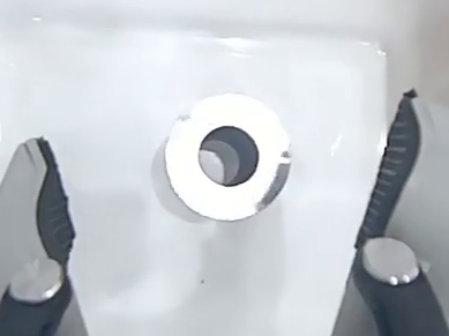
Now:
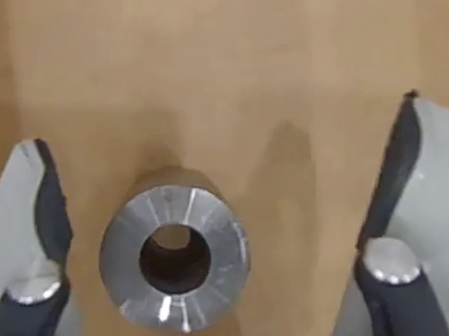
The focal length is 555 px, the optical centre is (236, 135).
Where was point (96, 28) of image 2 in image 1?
out of view
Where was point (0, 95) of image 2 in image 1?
out of view
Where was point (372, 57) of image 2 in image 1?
out of view
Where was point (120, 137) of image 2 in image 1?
out of view
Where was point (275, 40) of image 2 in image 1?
out of view
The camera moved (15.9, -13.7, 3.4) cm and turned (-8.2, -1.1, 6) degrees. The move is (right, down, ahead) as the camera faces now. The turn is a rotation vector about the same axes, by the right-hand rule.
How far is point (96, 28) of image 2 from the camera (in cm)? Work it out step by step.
Match in image 1: out of view, so can't triangulate
Estimated depth ~ 17.9 cm
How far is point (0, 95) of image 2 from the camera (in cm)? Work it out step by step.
Match in image 1: out of view, so can't triangulate
Estimated depth ~ 17.8 cm
